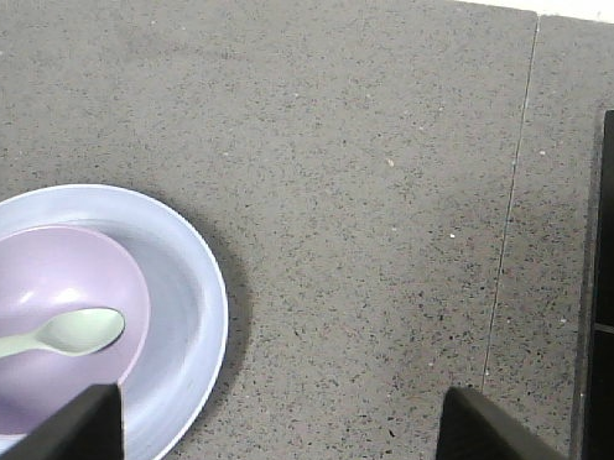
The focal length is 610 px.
the bowl at pixel (42, 272) horizontal side vs hand - Left.
